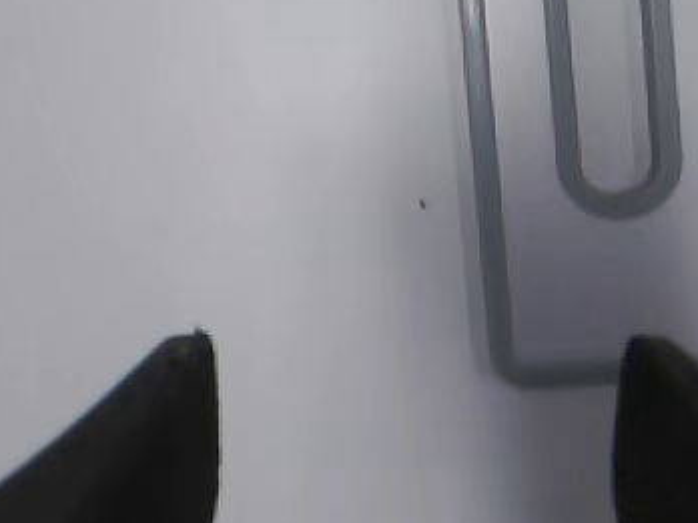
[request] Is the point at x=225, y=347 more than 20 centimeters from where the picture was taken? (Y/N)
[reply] Y
